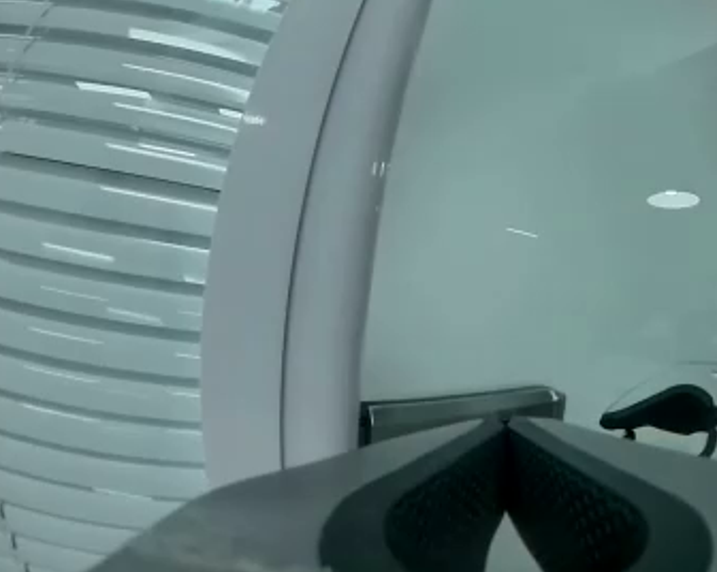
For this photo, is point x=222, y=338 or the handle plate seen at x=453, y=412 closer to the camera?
point x=222, y=338

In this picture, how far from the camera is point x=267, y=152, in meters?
0.125 m

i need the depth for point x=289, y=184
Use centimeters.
12.9 cm

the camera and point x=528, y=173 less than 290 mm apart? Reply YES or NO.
YES

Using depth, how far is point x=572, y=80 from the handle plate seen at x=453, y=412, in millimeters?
294 mm

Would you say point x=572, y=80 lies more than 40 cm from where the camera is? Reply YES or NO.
NO

